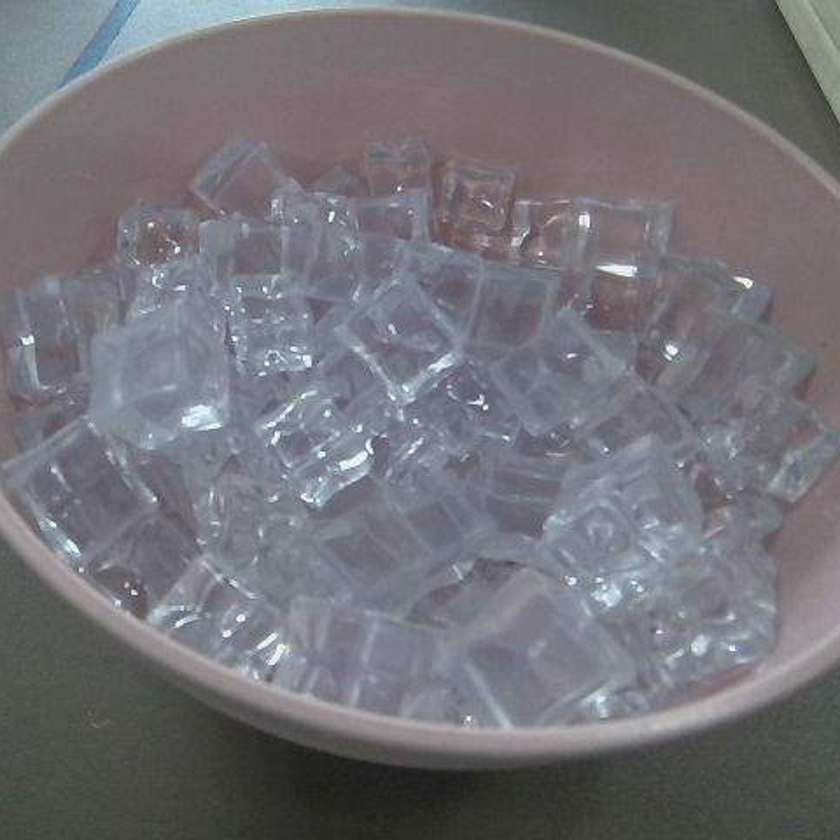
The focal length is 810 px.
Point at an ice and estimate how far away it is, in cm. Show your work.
Location: (160, 366)
Edge pixels: (92, 401), (227, 353)
Apparent span = sqrt((227 - 92)**2 + (401 - 353)**2) = 143 px
Real span ~ 3.2 cm
Distance = focal length * real span / apparent span = 810 * 3.2 / 143 = 18.1 cm
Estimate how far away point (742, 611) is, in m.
0.147
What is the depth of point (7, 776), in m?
0.191
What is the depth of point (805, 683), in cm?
11.9
